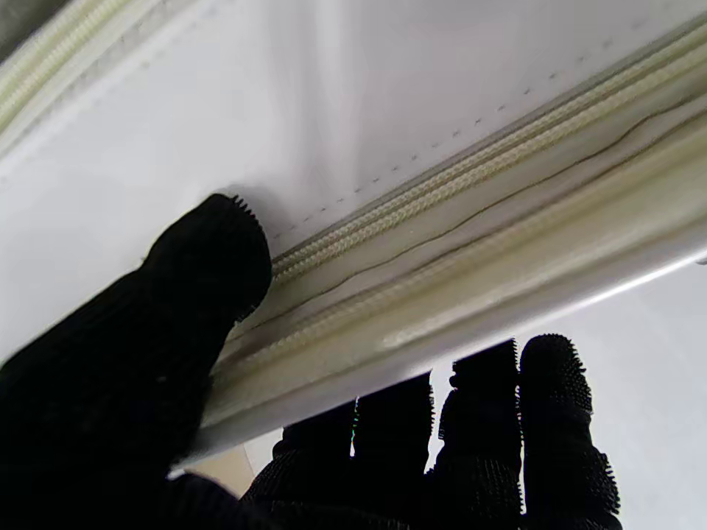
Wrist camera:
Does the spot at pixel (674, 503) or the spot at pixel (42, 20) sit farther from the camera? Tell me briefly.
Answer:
The spot at pixel (674, 503) sits farther back.
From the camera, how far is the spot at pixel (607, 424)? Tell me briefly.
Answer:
About 362 millimetres.
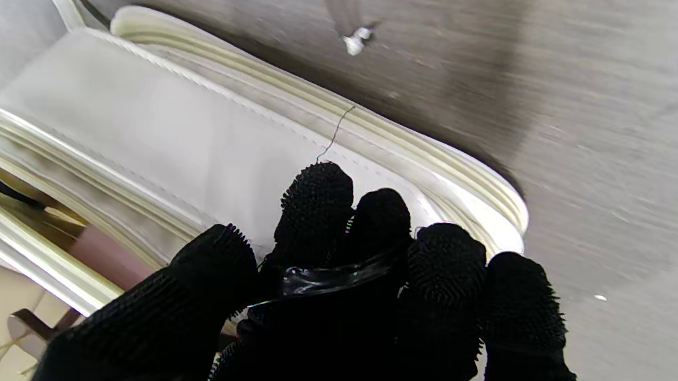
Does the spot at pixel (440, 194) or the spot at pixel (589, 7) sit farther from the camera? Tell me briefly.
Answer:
The spot at pixel (440, 194) sits farther back.
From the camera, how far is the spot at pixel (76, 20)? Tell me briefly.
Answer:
About 211 millimetres.
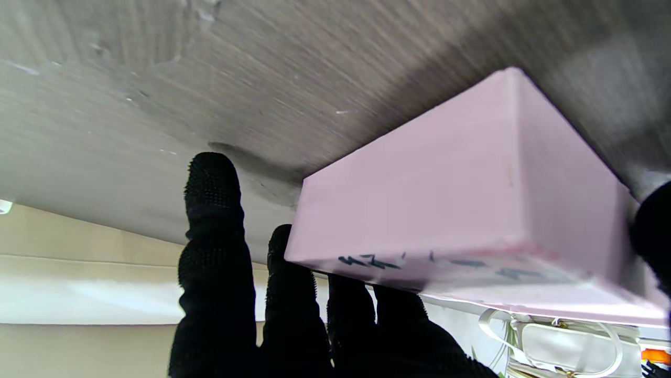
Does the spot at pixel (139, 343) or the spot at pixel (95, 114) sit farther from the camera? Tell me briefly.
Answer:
The spot at pixel (139, 343) sits farther back.
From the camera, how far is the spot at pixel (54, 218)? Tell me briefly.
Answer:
About 382 millimetres.
